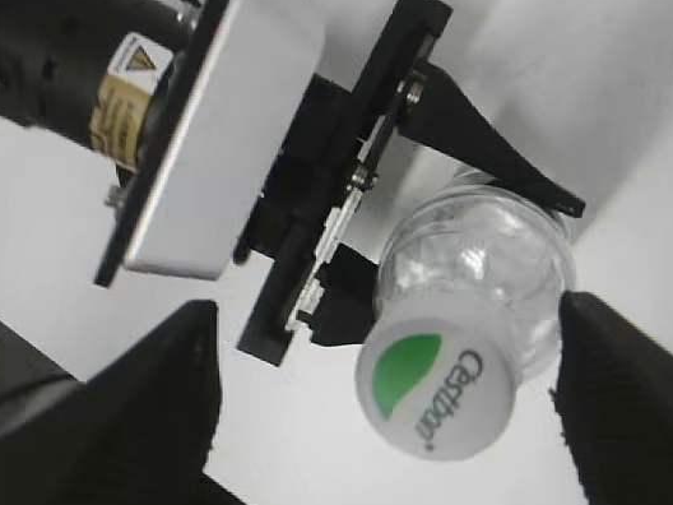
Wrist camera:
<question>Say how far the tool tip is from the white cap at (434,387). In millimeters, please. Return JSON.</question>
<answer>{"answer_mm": 12}</answer>
